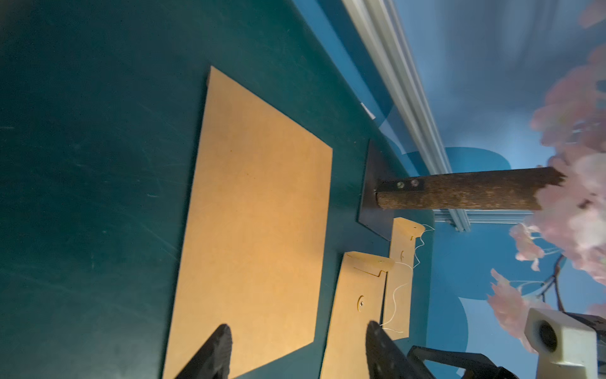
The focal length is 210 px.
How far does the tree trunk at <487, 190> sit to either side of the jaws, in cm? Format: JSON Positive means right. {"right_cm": 24.4}
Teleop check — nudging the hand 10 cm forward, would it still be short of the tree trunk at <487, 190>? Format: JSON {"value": true}
